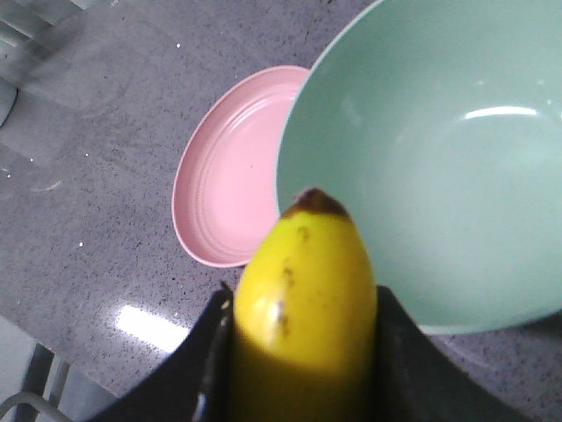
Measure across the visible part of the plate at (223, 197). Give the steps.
Actual size ~ 19.6 cm
Edges: (212, 266), (252, 75)
Size in the image = sqrt((252 - 212)**2 + (266 - 75)**2) = 195 px
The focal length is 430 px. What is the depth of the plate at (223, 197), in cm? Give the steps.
Distance from the camera = focal length * actual size / size in the image = 430 * 19.6 / 195 = 43.2 cm
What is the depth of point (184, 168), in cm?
46.2
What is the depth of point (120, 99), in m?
0.691
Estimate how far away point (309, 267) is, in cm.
9.5
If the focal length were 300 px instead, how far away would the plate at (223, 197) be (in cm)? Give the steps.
Distance from the camera = focal length * actual size / size in the image = 300 * 19.6 / 195 = 30.2 cm
